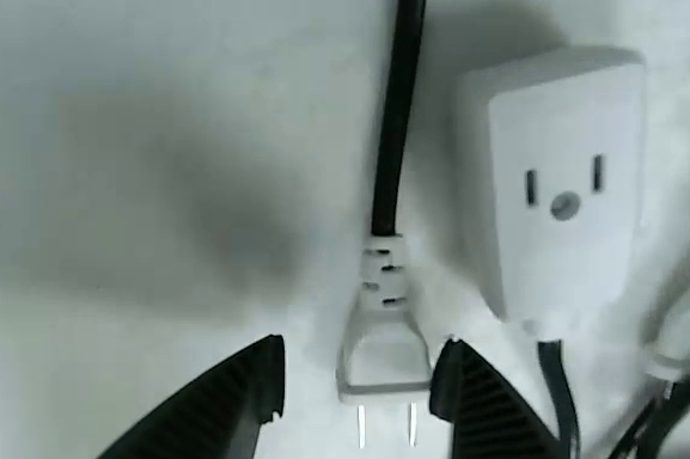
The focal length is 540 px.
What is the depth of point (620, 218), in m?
0.107
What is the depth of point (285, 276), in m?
0.127
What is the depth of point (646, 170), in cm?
12.4
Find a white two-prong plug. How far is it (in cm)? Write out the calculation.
Pixel: (385, 368)
Opposite edges: (343, 343), (423, 339)
Size in the image = √((423 - 343)² + (343 - 339)²) = 80 px
Real size ≈ 1.9 cm
Distance = focal length × real size / size in the image = 540 × 1.9 / 80 = 12.8 cm
